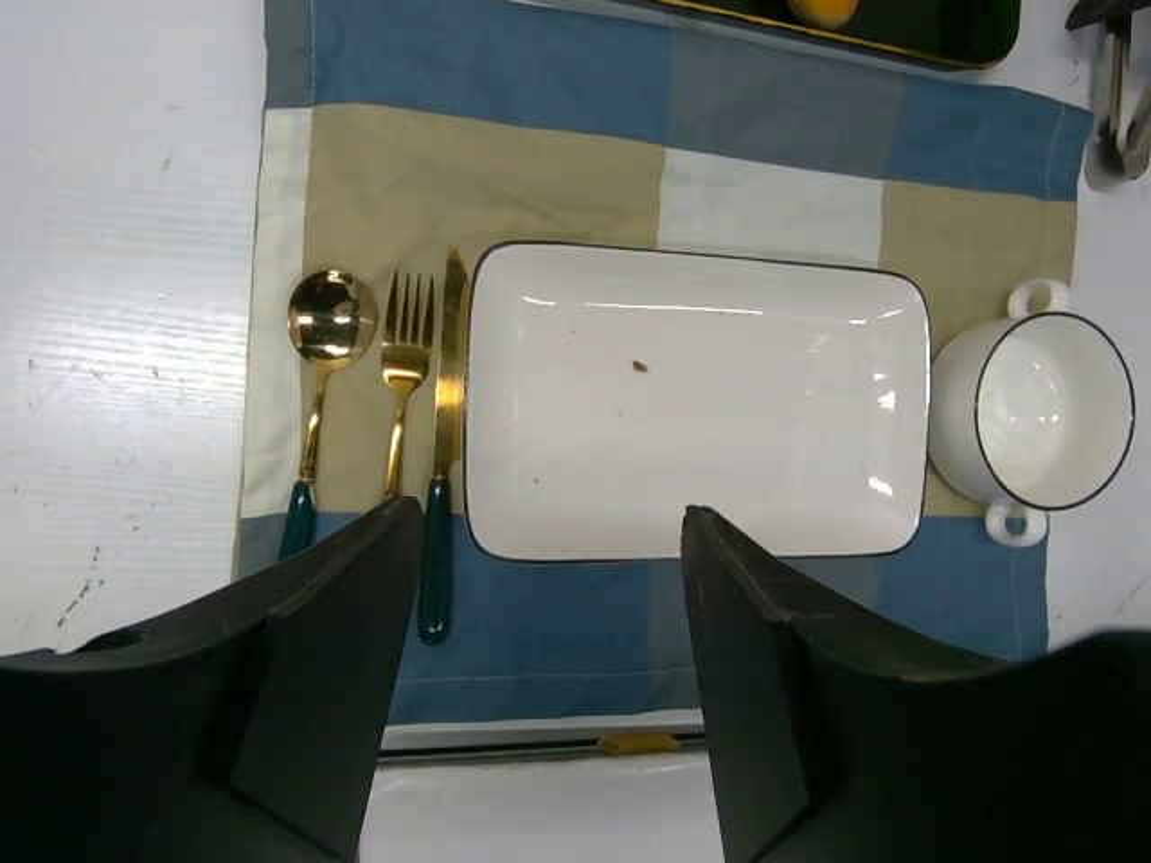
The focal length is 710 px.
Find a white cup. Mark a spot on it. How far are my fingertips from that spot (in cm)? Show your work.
Where the fingertips would meet: at (546, 517), depth ≈ 14.9 cm
White cup: at (1033, 394), depth ≈ 41.7 cm
Forward = object depth - fingertip depth = 41.7 - 14.9 = 26.8 cm
Right of the fingertips ≈ 27.9 cm
Down from the fingertips ≈ -4.2 cm
Straight-line distance = sqrt(forward^2 + right^2 + down^2) = sqrt(26.8^2 + 27.9^2 + (-4.2)^2) = 38.9 cm
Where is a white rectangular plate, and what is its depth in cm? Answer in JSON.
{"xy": [644, 385], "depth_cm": 37.0}
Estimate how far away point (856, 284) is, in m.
0.379
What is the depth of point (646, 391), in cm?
37.0
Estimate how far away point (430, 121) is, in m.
0.338
